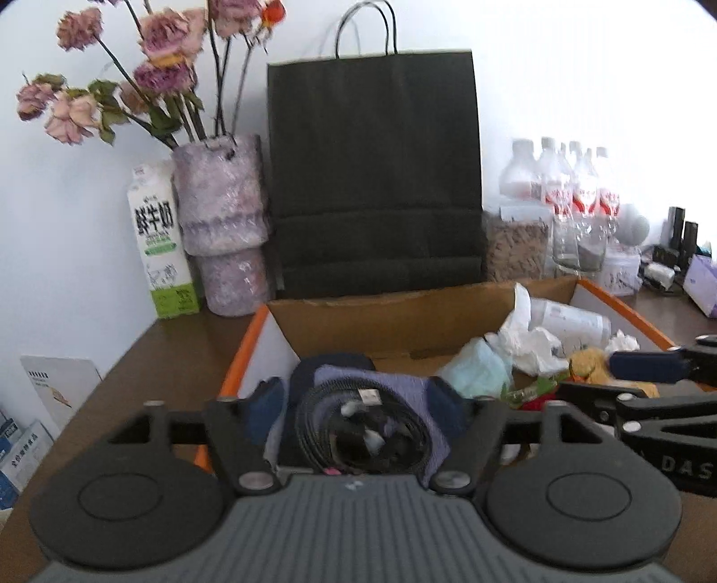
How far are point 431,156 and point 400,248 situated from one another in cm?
12.0

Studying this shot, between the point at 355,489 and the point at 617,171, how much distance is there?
0.688 metres

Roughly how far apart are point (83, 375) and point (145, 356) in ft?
1.806

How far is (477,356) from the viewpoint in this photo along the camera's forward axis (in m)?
0.226

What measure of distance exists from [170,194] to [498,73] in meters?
0.522

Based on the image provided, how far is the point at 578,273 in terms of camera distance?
1.232 feet

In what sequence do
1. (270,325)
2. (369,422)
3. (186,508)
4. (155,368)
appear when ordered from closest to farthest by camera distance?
(186,508) < (369,422) < (270,325) < (155,368)

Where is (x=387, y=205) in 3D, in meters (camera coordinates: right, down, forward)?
(0.038, -0.114, 0.390)

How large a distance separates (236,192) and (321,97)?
15.5 cm

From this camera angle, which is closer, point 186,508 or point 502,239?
point 186,508

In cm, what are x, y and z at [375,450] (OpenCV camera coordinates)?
(1.1, 8.6, 17.8)

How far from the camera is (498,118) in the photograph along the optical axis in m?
0.434

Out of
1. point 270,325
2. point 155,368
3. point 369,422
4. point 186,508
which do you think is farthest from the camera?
point 155,368

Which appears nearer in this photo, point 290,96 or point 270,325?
point 270,325

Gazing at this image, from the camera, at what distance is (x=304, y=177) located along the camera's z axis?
379mm

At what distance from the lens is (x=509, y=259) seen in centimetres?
41.6

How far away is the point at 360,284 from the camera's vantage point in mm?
425

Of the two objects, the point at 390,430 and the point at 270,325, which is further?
the point at 270,325

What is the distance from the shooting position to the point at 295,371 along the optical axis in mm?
284

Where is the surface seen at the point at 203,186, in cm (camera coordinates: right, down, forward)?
(-18.5, -13.9, 36.1)

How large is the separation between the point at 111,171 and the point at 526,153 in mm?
720

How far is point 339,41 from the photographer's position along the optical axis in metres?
0.387

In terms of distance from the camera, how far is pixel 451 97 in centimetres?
32.7
